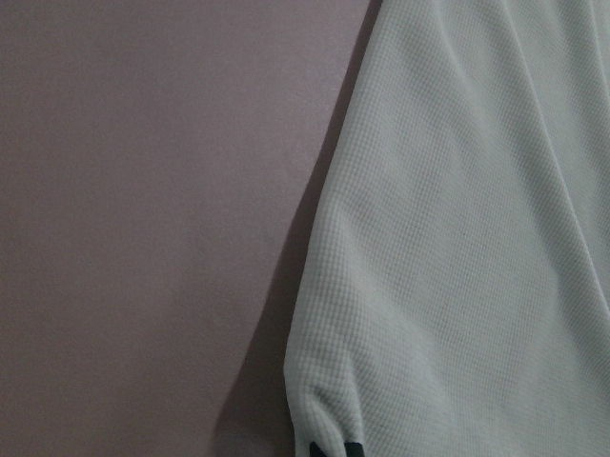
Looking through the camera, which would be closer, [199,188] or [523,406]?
[199,188]

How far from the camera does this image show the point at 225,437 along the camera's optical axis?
15.0 centimetres

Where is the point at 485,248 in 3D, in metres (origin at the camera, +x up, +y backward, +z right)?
(-0.009, -0.219, 0.089)

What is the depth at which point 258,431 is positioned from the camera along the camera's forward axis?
156mm

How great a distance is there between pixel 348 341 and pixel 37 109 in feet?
0.415

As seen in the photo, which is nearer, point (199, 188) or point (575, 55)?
point (199, 188)

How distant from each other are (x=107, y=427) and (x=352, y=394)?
0.081 meters

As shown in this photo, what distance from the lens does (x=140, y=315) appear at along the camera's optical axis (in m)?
0.142

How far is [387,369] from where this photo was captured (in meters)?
0.170

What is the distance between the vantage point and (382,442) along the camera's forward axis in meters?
0.169

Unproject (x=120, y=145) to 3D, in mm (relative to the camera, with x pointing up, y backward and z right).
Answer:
(28, -144, -60)

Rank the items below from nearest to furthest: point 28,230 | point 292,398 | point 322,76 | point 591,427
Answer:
point 28,230 < point 292,398 < point 322,76 < point 591,427

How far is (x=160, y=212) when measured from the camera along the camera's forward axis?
0.486 feet

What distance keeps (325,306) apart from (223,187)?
2.23 inches

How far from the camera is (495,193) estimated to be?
0.228m

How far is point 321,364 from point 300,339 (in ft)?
0.037

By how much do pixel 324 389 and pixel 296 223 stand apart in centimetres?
6.2

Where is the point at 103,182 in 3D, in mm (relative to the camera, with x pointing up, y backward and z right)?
(16, -141, -64)

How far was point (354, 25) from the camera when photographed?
0.646 ft

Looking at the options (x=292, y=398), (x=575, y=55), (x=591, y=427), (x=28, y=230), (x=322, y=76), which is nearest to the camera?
(x=28, y=230)

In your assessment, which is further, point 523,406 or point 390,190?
point 523,406

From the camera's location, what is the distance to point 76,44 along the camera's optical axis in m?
0.142

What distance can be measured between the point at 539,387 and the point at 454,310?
0.072 meters
